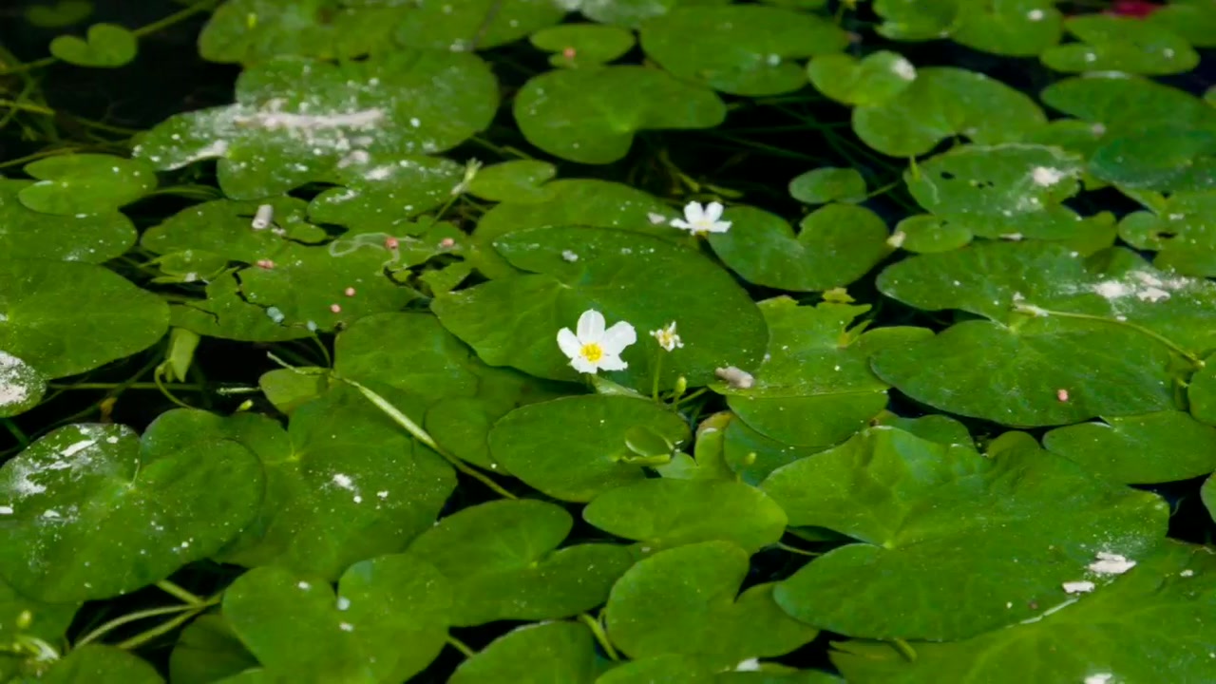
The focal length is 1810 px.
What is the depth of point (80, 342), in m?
0.40
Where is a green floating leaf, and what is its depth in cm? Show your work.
Position in the image: (951, 533)
Endpoints: (790, 522), (1163, 526)
Size in the image = √((1163 − 790)² + (526 − 522)²) = 373 px
Real size ≈ 7.5 cm
Depth = focal length × real size ÷ size in the image = 1810 × 7.5 ÷ 373 = 36.4 cm
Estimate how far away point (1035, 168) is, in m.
0.48
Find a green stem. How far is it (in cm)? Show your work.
Position in the image: (1115, 323)
Endpoints: (1016, 303), (1203, 362)
Size in the image = √((1203 − 1016)² + (362 − 303)²) = 196 px
Real size ≈ 4.6 cm
Depth = focal length × real size ÷ size in the image = 1810 × 4.6 ÷ 196 = 42.5 cm
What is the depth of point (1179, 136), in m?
0.50
